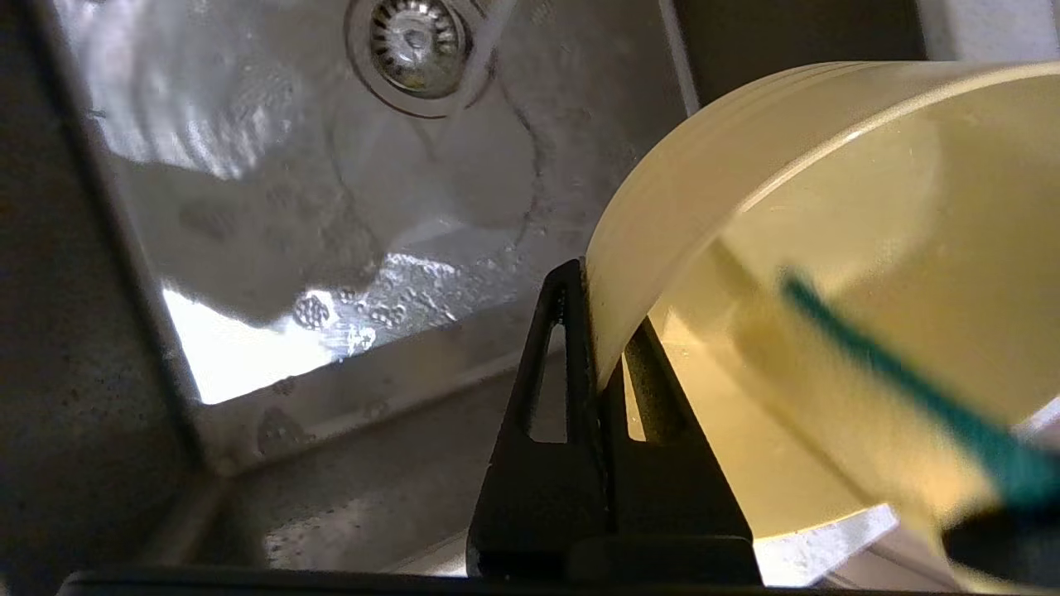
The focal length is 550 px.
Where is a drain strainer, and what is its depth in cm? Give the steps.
Position in the image: (414, 36)
Opposite edges: (369, 50), (471, 50)
Span in pixels = 471 - 369 = 102 px
Real span ≈ 8.3 cm
Depth = focal length · real span / span in pixels = 550 · 8.3 / 102 = 44.8 cm
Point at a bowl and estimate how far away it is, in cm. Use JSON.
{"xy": [817, 409], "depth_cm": 16.7}
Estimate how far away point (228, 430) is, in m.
0.38
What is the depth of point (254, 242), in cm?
39.8
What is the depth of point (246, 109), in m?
0.39
